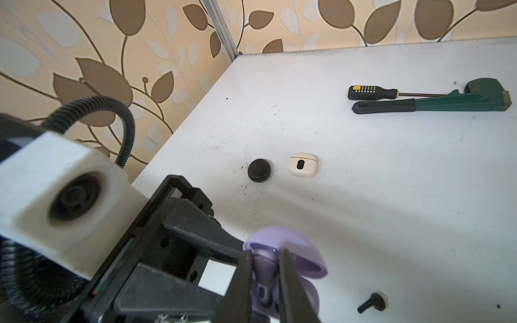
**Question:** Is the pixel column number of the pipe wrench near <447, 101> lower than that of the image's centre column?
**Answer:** no

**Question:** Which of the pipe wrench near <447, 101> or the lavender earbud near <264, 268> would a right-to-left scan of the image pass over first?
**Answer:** the pipe wrench

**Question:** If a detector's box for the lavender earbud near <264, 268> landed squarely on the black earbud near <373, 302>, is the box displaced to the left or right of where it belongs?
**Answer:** right

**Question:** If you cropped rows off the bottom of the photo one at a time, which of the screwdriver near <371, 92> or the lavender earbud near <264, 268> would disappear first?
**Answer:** the lavender earbud

